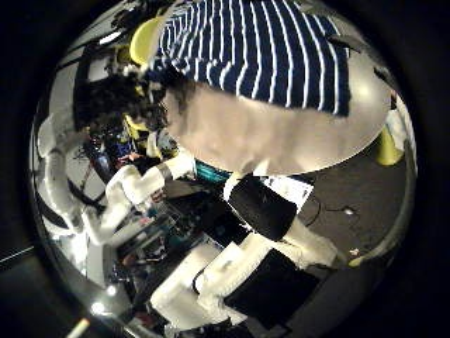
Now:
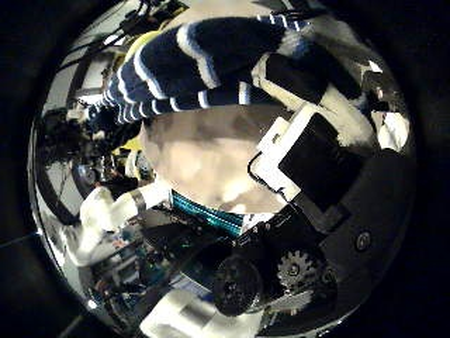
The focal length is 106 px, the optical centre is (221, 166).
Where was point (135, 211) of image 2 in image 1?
[162, 183]
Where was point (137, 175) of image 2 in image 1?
[158, 154]
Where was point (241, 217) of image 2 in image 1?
[262, 180]
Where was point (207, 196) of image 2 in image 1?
[229, 161]
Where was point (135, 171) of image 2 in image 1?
[157, 150]
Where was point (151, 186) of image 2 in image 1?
[176, 159]
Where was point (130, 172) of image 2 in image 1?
[151, 152]
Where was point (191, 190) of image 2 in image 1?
[215, 157]
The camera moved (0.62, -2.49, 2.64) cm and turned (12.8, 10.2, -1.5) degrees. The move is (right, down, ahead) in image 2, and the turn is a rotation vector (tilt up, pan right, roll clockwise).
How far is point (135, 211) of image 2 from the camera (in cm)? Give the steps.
Match in image 1: (162, 183)
Lens distortion: too large to triangulate
Depth ≈ 30.9 cm
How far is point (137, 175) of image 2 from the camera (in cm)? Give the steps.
Match in image 1: (158, 154)
Lens distortion: too large to triangulate
Depth ≈ 122.4 cm
